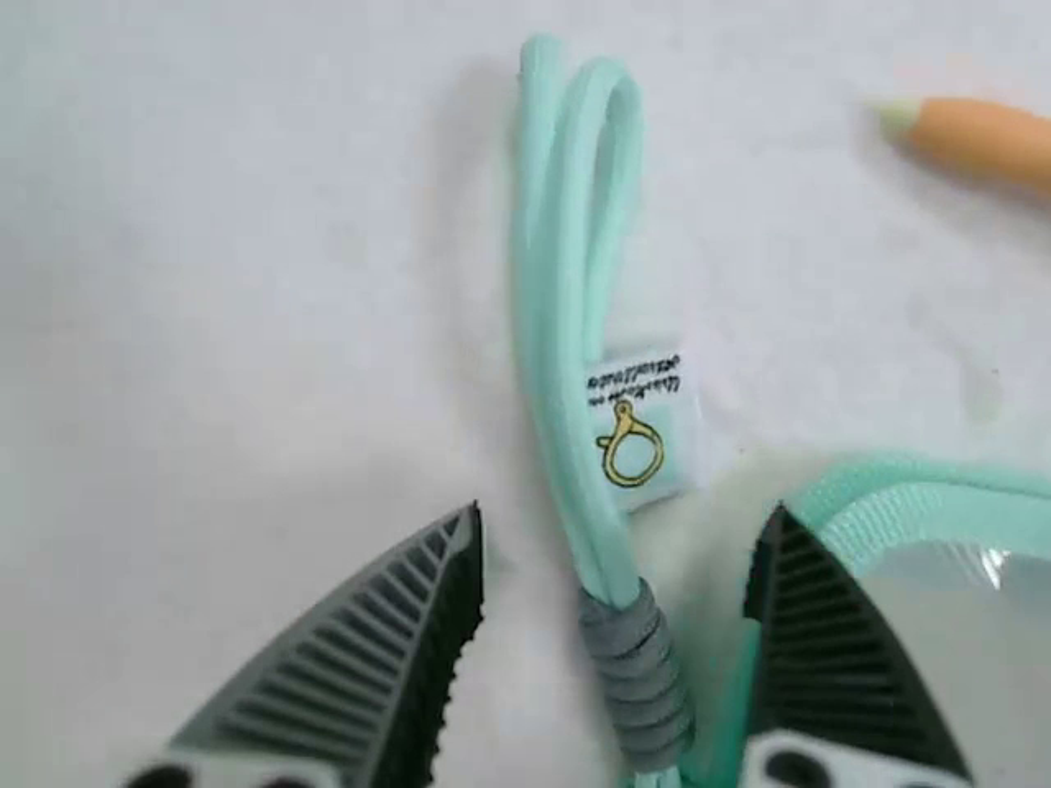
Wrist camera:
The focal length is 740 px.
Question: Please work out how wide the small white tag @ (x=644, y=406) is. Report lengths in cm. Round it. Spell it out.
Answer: two centimetres

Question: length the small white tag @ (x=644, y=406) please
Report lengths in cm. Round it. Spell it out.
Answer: three centimetres

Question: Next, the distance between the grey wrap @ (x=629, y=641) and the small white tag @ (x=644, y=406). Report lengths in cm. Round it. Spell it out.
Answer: five centimetres

